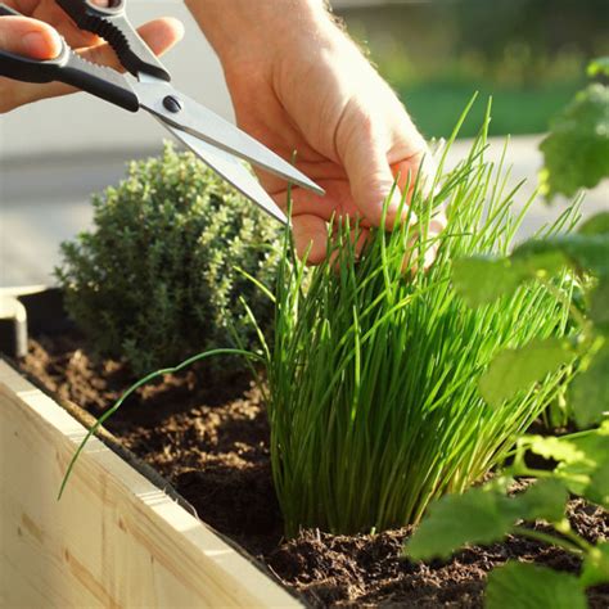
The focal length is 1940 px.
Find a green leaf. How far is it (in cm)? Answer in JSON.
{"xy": [461, 523], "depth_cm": 75.0}
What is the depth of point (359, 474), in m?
0.978
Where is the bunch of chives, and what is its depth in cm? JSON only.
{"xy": [400, 361], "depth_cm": 94.7}
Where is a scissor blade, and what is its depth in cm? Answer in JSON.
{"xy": [215, 130], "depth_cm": 100.8}
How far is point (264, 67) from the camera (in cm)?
111.6
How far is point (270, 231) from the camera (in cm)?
120.3
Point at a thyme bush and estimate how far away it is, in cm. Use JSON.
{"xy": [170, 264], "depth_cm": 120.9}
